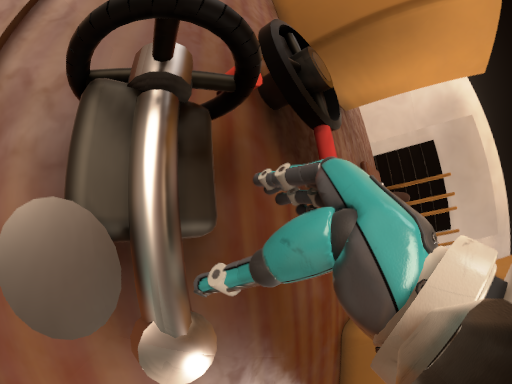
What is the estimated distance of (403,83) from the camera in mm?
480

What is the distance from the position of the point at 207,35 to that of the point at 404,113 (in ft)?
10.246

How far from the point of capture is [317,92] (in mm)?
259

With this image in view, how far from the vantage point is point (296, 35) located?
267 mm

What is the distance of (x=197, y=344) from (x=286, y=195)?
10.4cm

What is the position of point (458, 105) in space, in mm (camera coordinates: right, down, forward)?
(2727, -1165, 1720)

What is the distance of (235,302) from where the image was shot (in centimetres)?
18.7

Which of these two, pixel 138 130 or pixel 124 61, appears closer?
pixel 138 130

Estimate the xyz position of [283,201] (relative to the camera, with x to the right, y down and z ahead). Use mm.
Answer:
(19, 6, 141)

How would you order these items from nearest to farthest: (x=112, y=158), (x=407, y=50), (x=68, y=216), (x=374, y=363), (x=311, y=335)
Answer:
(x=374, y=363) → (x=68, y=216) → (x=112, y=158) → (x=311, y=335) → (x=407, y=50)

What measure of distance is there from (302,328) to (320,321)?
0.060 meters

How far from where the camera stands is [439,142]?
1.866 meters

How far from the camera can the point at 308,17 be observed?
38.1 cm

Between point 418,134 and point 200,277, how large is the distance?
298.6 cm

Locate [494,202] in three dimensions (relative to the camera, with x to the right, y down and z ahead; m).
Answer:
(2.817, 0.124, 1.320)

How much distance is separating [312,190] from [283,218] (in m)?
0.150

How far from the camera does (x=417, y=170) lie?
2.035 metres

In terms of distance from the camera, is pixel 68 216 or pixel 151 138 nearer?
pixel 68 216

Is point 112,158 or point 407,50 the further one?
point 407,50

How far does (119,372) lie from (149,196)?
0.143 m

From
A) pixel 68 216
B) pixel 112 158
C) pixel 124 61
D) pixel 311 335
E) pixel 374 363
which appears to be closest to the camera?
pixel 374 363

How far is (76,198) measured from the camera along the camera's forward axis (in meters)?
0.067

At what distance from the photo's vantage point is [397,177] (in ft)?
7.276
